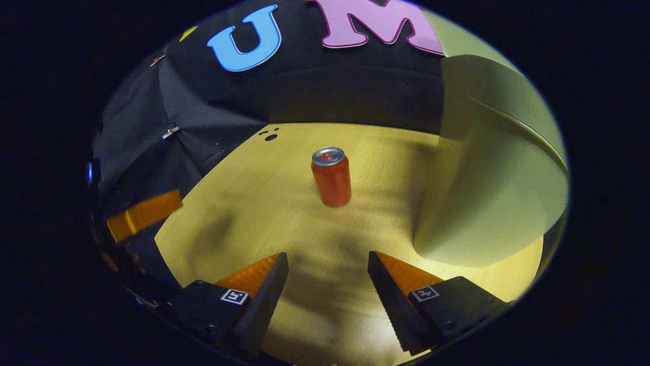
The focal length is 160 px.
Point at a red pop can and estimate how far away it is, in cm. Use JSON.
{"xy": [331, 177], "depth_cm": 25.9}
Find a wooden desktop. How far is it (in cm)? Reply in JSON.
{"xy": [244, 203], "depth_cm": 37.3}
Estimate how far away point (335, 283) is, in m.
0.21
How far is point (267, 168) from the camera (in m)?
0.47
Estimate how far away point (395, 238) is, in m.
0.24
